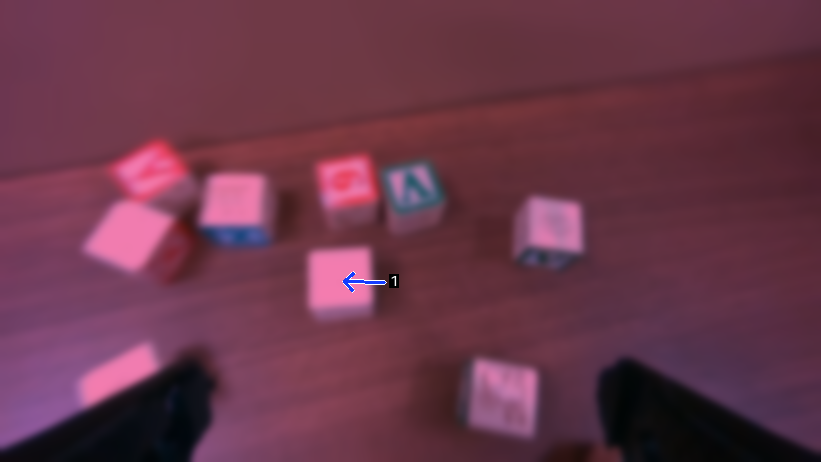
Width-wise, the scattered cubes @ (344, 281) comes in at 0.03 meters.
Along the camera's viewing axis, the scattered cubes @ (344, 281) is 0.21 meters out.
